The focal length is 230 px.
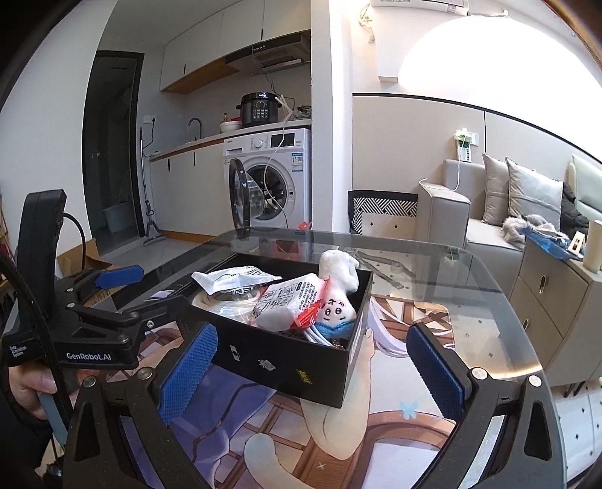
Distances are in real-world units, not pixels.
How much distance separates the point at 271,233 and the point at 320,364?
1.697 ft

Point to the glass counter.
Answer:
(470,301)

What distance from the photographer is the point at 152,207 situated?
195.3 centimetres

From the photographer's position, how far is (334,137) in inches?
45.85

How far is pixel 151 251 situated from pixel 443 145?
2.578m

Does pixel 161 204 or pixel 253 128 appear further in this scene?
pixel 161 204

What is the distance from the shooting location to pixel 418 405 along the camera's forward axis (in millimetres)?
157

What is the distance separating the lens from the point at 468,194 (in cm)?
126.5

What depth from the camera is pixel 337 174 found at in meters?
1.299

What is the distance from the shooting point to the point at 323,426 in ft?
0.488

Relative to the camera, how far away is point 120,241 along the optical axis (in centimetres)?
186.9

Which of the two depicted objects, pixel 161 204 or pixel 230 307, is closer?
pixel 230 307

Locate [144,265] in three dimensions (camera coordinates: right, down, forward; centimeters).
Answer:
(-131.9, 4.0, 146.7)

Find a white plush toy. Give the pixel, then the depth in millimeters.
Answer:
(339,271), 206 millimeters

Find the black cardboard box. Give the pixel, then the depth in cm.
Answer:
(286, 361), 15.9 cm

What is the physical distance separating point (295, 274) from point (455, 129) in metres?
1.735

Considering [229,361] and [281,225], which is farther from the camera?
[281,225]

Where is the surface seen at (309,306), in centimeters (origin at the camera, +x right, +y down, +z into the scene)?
(-0.2, 3.4, 17.0)

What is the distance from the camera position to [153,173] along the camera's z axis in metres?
1.825

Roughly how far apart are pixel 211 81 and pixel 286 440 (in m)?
2.714
